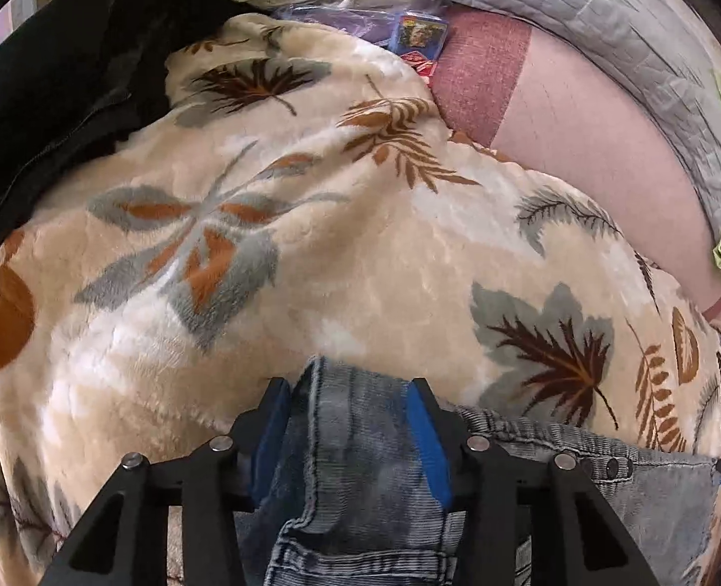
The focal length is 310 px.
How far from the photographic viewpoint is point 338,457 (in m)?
0.092

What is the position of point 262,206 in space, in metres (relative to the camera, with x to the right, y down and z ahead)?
(-0.050, -0.045, 0.146)

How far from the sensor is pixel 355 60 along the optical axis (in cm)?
25.1

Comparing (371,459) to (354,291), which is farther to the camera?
(354,291)

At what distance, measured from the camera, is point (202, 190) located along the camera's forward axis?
161 millimetres

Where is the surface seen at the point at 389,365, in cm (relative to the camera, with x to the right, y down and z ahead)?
(1.4, 3.4, 13.9)

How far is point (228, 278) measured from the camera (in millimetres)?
114

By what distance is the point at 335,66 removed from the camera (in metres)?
0.245

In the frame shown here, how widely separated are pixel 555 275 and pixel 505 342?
3.58 inches

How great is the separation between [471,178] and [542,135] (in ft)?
0.520

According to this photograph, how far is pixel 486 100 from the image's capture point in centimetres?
28.5

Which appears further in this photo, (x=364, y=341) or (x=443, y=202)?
(x=443, y=202)

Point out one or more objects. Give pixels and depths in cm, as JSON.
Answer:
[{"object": "jeans", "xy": [361, 488], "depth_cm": 9.0}, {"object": "blanket", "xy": [297, 263], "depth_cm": 13.4}]

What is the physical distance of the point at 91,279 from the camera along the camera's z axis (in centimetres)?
11.4

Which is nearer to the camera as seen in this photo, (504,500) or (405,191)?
(504,500)

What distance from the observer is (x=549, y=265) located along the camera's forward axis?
20.9 cm

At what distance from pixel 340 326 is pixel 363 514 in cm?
8.4

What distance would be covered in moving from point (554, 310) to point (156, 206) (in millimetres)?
269
